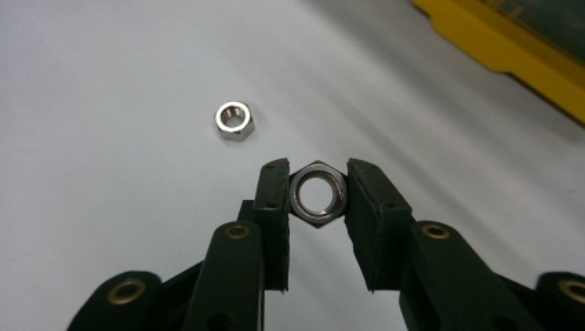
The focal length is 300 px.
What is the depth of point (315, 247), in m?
0.161
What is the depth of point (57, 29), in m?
0.213
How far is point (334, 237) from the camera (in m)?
0.162
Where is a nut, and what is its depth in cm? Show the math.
Position in the image: (235, 109)
Opposite edges: (215, 121), (253, 121)
Apparent size = 253 - 215 = 38 px
Physical size: about 2.2 cm
Distance = focal length * physical size / apparent size = 300 * 2.2 / 38 = 17.4 cm
